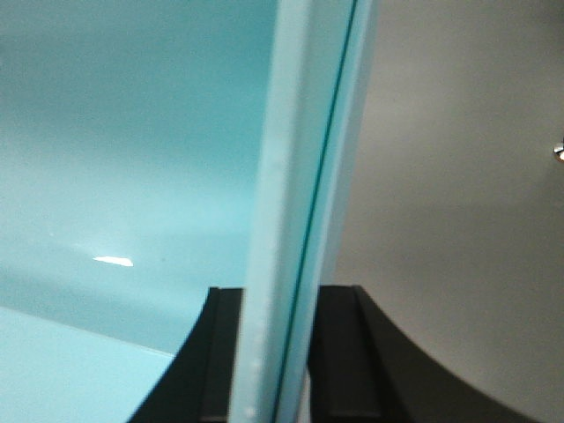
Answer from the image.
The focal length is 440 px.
From the viewpoint of this photo, the surface at (35,313) is 217 millimeters away.
The camera sees the surface at (27,148) at a depth of 210 millimeters.
The direct distance between the surface at (214,154) and the surface at (27,148) works out to 91 millimeters.
The surface at (214,154) is at a depth of 197 millimeters.
The estimated depth of the surface at (211,40) from the camera is 201 millimeters.
The estimated depth of the surface at (202,222) from the camera is 197 millimeters.
Measured point to point, the surface at (146,275) and the surface at (35,313) are 62 millimeters apart.
